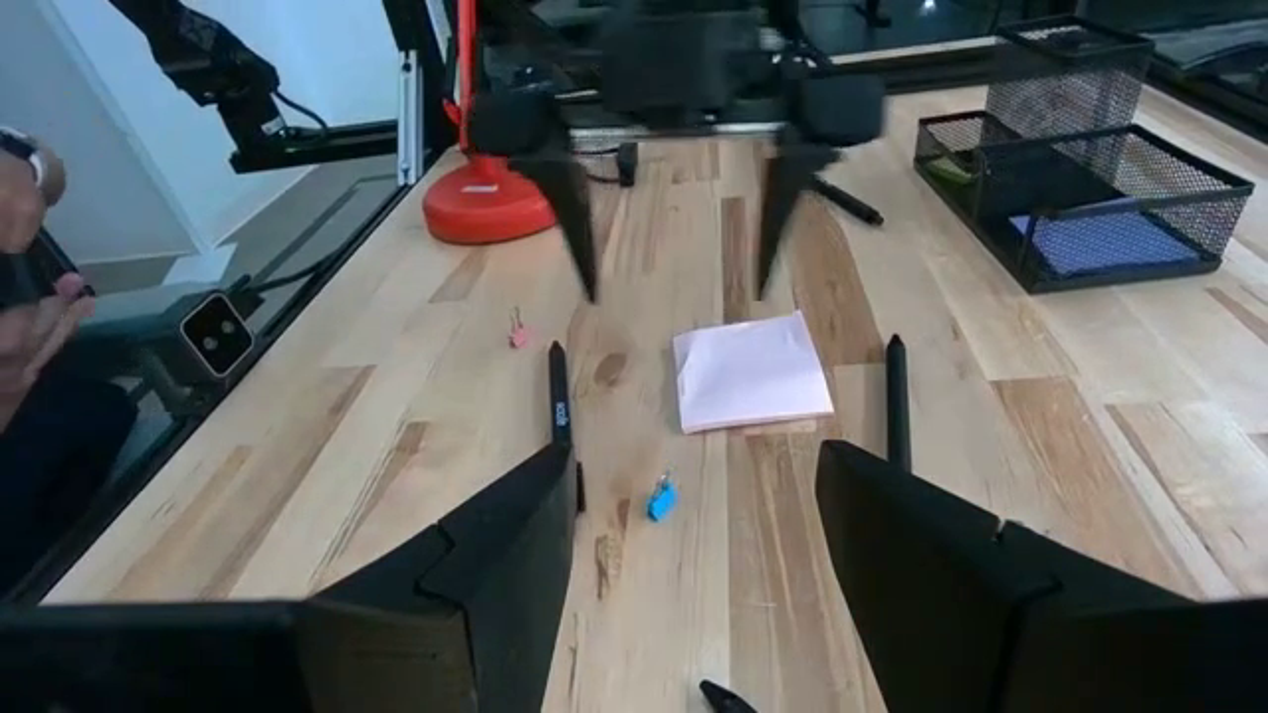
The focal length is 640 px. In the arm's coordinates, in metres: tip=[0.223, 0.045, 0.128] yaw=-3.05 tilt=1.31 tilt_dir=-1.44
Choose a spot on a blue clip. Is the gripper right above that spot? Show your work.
Blue clip: at (662, 502)
Going straight down, the gripper lands: below the image
Gap right in the image: about -0.025 m
Gap up in the image: about 0.119 m
Image right, in the arm's axes = (cos(yaw), sin(yaw)) = (cos(-3.05), sin(-3.05)) = (-0.996, -0.091)
Image up, in the arm's axes = (-sin(yaw), cos(yaw)) = (0.091, -0.996)
Move = gap right * image right + gap up * image up = -0.025 * (-0.996, -0.091) + 0.119 * (0.091, -0.996) = (0.036, -0.116) m
Target = tip + move = (0.223, 0.045) + (0.036, -0.116) = (0.259, -0.071) m
Length of the move = sqrt(0.036^2 + (-0.116)^2) = 0.121 m
Lined up (within 0.02 m)? 0.121 >= 0.02, so no
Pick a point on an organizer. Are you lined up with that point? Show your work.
Organizer: at (1098, 206)
Going straight down, the gripper lands: below the image
Gap right in the image: about 0.229 m
Gap up in the image: about 0.258 m
Image right, in the arm's axes = (cos(yaw), sin(yaw)) = (cos(-3.05), sin(-3.05)) = (-0.996, -0.091)
Image up, in the arm's axes = (-sin(yaw), cos(yaw)) = (0.091, -0.996)
Move = gap right * image right + gap up * image up = 0.229 * (-0.996, -0.091) + 0.258 * (0.091, -0.996) = (-0.205, -0.278) m
Target = tip + move = (0.223, 0.045) + (-0.205, -0.278) = (0.018, -0.233) m
Length of the move = sqrt((-0.205)^2 + (-0.278)^2) = 0.345 m
Lined up (within 0.02 m)? 0.345 >= 0.02, so no
